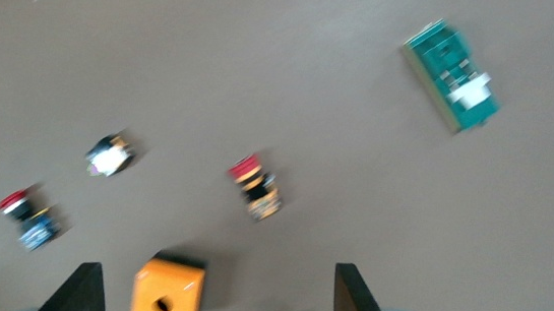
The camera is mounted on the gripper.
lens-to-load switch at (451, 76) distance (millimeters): 428
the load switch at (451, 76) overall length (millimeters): 121
